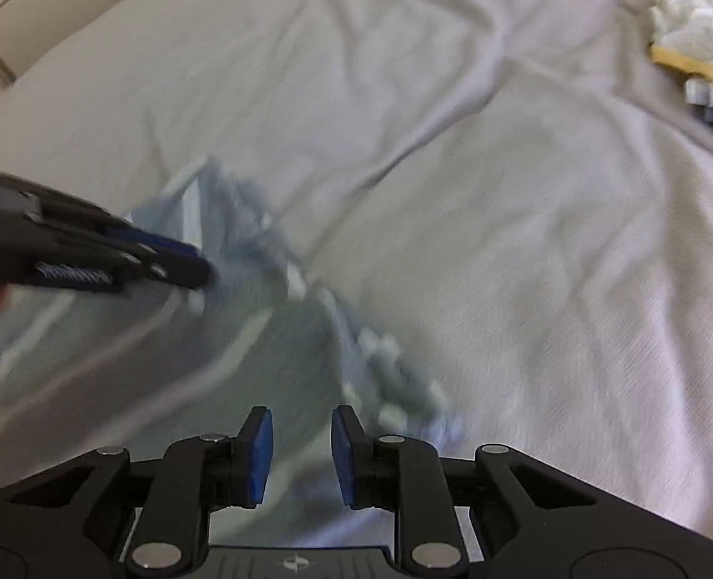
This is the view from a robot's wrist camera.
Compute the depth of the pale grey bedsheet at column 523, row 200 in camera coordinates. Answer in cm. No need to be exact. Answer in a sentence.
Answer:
The pale grey bedsheet at column 523, row 200 sits 24 centimeters from the camera.
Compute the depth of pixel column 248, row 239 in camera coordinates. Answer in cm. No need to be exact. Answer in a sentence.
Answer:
Pixel column 248, row 239 sits 28 centimeters from the camera.
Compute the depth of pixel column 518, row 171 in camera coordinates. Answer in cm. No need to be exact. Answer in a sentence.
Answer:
Pixel column 518, row 171 sits 25 centimeters from the camera.
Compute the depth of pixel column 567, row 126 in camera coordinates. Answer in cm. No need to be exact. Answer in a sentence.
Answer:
Pixel column 567, row 126 sits 26 centimeters from the camera.
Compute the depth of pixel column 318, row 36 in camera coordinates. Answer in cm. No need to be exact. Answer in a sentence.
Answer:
Pixel column 318, row 36 sits 40 centimeters from the camera.
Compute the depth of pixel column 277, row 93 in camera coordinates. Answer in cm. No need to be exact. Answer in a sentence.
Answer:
Pixel column 277, row 93 sits 36 centimeters from the camera.
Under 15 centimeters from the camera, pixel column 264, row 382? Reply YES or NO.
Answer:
NO.
